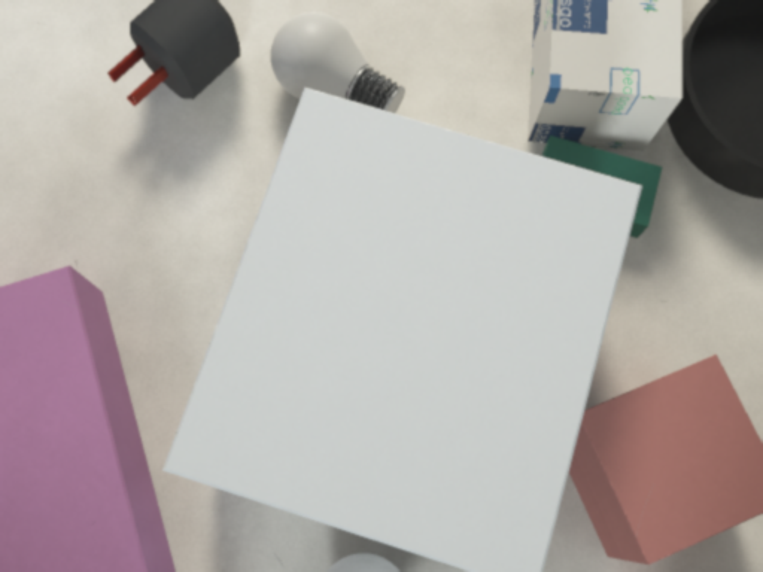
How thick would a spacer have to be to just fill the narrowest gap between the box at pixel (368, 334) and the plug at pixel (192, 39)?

58 mm

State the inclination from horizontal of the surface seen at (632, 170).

0°

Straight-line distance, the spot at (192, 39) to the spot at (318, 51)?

46 mm

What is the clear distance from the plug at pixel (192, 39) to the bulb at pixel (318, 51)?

13 mm

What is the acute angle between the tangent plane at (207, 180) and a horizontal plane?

0°

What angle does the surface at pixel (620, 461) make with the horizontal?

0°

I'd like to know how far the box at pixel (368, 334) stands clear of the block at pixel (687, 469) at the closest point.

4 mm

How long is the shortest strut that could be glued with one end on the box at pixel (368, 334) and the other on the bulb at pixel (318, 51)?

25 mm

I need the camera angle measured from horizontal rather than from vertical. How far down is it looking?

75°

